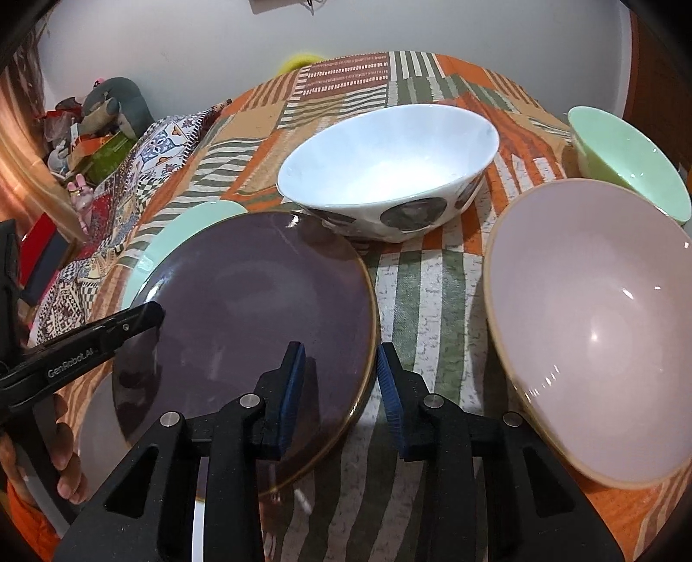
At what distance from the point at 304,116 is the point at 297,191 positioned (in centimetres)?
33.9

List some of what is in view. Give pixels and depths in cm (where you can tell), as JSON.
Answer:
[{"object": "pink bowl", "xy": [597, 337]}, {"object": "spotted white bowl", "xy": [389, 173], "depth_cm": 20.0}, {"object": "dark purple plate", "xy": [260, 311], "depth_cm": 15.2}, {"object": "green bowl", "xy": [627, 164]}, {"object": "white plate", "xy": [100, 432]}]

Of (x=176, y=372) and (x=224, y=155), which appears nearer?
(x=176, y=372)

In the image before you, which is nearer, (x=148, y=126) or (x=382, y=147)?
(x=382, y=147)

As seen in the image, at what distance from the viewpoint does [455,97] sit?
29.2 centimetres

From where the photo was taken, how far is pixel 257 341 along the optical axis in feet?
0.471

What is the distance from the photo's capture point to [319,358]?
12.3 centimetres

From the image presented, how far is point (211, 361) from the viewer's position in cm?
14.8

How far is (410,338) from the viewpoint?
127mm

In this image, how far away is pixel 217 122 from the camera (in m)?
0.479

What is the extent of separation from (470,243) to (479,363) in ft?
0.240

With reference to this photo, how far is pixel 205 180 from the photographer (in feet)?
1.145

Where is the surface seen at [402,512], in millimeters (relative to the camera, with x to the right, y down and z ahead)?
(27, 95, 81)

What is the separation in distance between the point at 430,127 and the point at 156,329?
269 mm

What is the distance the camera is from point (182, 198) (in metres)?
0.327

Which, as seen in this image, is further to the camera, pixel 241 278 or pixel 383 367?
pixel 241 278

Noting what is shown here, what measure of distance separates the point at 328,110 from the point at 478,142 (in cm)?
33.7

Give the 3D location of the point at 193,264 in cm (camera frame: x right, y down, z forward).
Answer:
(-11.1, -1.8, 18.4)
